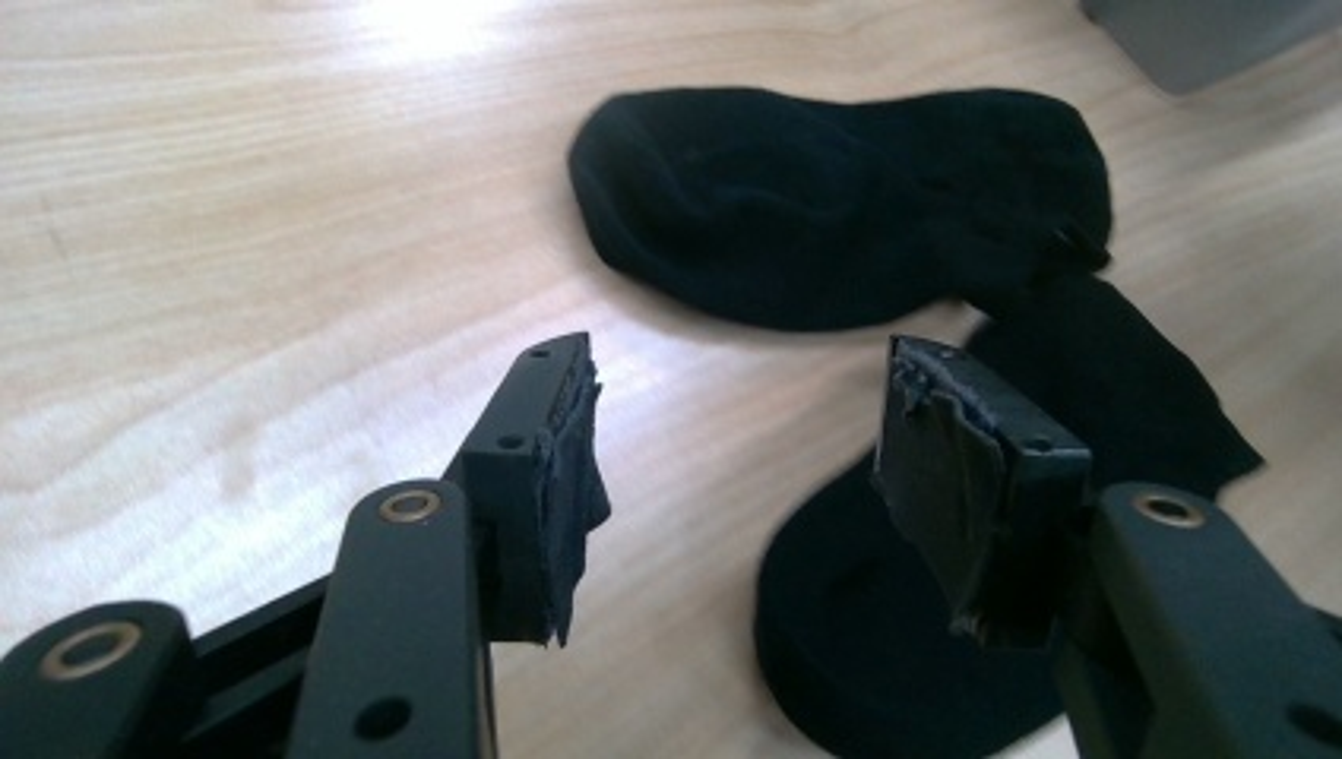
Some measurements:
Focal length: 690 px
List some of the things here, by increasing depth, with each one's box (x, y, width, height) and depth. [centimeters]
1. black sock: [753, 455, 307, 304], 14.9 cm
2. black sock: [570, 89, 541, 243], 17.8 cm
3. black sock: [965, 275, 298, 225], 19.7 cm

